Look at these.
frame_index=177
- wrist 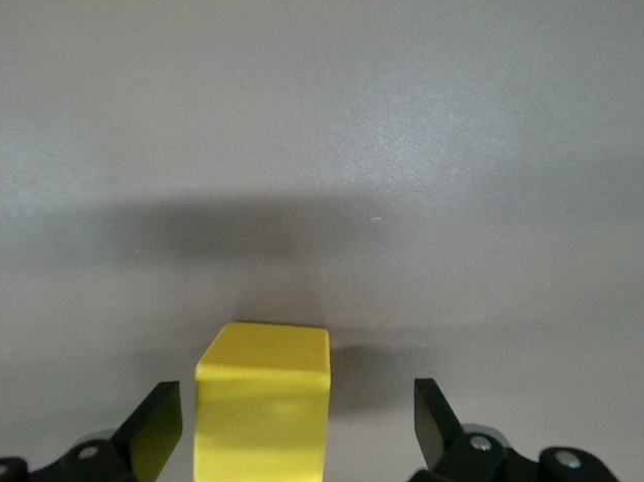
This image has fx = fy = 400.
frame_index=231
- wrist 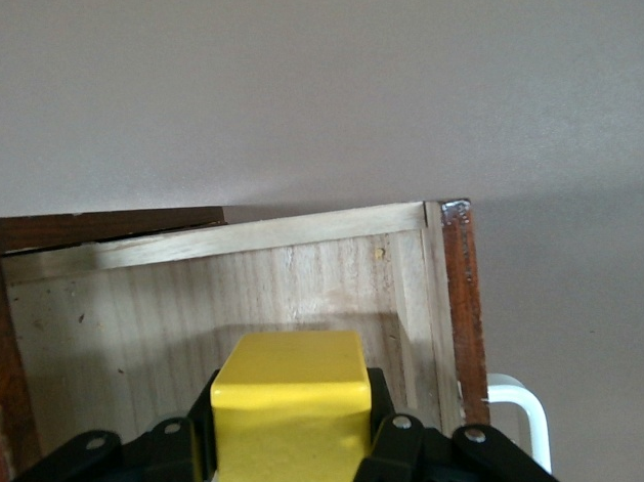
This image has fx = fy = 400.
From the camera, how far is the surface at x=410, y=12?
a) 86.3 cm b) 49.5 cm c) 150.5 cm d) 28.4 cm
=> d)
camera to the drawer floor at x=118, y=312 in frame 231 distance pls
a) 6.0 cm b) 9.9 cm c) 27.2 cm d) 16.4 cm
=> d)
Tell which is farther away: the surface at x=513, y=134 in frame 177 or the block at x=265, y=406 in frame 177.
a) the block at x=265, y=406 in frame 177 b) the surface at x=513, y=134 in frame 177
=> b)
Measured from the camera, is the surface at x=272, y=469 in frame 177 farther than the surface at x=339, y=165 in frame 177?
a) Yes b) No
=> b)
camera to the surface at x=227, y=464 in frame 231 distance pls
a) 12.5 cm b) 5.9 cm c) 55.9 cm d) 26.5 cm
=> a)
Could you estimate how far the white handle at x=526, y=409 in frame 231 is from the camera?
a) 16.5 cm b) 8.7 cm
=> a)
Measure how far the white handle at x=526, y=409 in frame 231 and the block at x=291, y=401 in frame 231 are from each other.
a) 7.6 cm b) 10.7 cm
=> b)
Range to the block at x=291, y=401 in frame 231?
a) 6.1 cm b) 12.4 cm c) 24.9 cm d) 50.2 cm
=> b)
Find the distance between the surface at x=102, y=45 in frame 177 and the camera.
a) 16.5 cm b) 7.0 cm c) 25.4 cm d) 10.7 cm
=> a)
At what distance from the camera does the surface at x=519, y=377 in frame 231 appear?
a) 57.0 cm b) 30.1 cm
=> b)
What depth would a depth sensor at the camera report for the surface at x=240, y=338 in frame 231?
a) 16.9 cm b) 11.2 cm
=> a)
